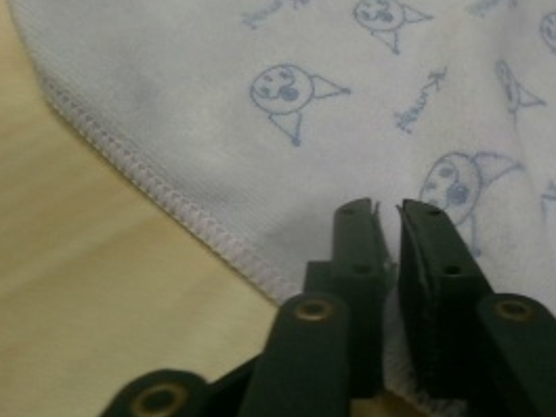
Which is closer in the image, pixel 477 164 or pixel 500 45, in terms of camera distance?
pixel 477 164

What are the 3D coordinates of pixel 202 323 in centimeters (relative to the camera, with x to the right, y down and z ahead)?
(-1.6, 2.6, 10.5)

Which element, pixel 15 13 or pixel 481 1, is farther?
pixel 481 1

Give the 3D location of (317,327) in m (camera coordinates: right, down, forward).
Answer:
(0.006, 0.017, 0.066)

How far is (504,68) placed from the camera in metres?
0.15

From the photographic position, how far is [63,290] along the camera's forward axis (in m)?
0.11

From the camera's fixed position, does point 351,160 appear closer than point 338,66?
Yes

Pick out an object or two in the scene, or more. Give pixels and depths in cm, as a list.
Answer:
- towel (527,93): 15.2 cm

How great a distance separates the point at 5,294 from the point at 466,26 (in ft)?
0.52

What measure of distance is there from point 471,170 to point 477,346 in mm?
61

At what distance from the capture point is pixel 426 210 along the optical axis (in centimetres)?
9.4

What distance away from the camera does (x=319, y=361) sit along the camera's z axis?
59mm

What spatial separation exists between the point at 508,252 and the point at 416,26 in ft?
0.30

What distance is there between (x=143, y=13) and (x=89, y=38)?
19 mm

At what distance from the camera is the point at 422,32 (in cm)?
15.4

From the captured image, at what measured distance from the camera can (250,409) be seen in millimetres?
53

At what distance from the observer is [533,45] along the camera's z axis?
0.534 feet

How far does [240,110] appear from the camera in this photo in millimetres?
120
